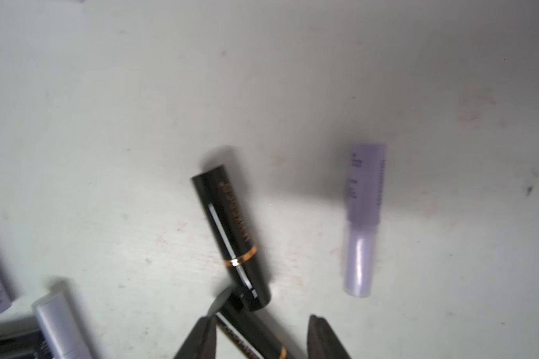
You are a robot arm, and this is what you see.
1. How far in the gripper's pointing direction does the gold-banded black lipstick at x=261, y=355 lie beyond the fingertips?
0.034 m
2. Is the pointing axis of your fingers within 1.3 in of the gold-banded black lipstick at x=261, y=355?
no
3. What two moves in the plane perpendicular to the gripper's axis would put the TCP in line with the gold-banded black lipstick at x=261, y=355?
0.001 m right, then 0.066 m down
